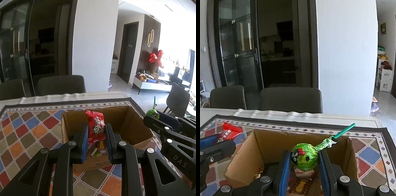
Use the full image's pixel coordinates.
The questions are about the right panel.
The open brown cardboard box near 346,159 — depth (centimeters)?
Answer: Roughly 26.5 centimeters.
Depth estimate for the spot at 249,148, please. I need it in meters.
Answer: Roughly 0.283 meters.
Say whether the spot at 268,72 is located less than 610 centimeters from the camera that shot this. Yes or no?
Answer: yes
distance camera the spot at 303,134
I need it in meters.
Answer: It's roughly 0.284 meters from the lens.
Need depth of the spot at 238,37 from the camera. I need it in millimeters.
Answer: Approximately 1545 millimeters.
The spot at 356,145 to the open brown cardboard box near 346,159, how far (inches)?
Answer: I get 7.9 inches.
